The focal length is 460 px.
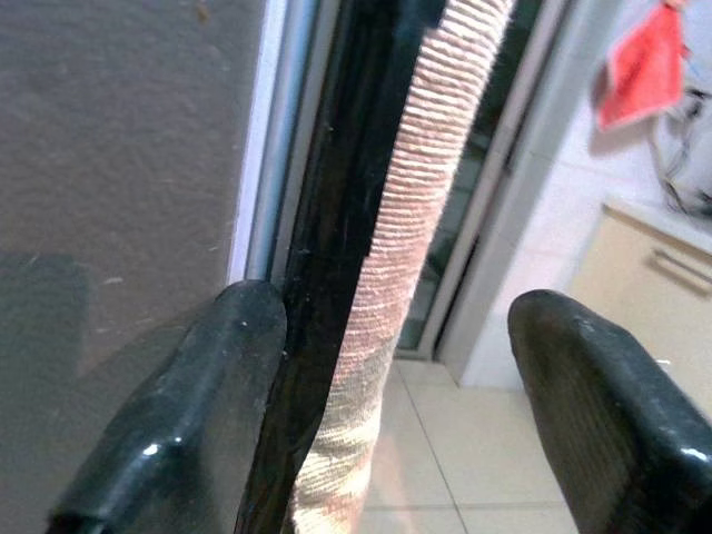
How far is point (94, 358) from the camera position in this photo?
0.305 feet

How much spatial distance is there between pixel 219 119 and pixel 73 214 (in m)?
0.030

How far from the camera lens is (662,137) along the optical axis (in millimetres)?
1127

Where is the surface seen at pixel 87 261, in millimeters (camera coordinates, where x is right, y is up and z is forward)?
(-49, 1, 82)

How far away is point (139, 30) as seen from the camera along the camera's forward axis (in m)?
0.068

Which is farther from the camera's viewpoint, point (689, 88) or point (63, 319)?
point (689, 88)

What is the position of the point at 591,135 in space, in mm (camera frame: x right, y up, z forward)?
(588, 334, 1129)

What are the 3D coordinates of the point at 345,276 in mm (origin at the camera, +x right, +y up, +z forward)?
(-2, -2, 85)

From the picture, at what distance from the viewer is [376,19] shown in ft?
0.220

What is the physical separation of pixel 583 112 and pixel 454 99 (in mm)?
1209

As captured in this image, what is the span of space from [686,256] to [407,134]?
1162mm

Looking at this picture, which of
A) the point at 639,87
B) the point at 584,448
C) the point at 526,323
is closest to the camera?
the point at 584,448

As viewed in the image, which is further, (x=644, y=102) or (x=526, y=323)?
(x=644, y=102)

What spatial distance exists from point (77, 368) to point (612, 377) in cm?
10.0

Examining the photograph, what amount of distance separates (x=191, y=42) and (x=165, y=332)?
0.056m

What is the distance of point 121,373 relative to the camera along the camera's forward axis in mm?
96

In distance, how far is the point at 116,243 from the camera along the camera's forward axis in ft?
0.269

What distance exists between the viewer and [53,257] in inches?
3.14

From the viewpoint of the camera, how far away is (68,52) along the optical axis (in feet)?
0.218

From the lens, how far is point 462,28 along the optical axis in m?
0.073

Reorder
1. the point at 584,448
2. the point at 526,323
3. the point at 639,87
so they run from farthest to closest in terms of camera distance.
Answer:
the point at 639,87 > the point at 526,323 > the point at 584,448

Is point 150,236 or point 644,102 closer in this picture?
point 150,236

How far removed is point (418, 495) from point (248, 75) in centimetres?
112.8
